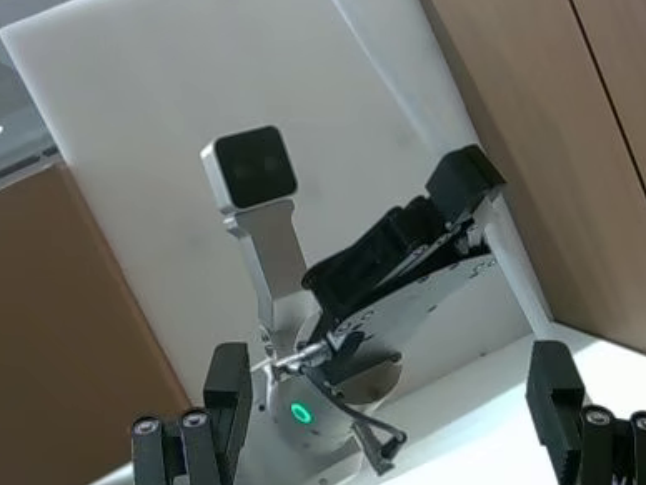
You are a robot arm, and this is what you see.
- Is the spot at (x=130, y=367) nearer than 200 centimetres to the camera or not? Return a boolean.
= true
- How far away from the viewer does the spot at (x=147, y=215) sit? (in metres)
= 0.876
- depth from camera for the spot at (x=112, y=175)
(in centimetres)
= 86.0
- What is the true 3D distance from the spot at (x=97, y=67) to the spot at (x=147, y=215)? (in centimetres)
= 19.3
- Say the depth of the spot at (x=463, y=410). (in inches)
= 33.7
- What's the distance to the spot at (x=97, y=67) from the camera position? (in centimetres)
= 83.1
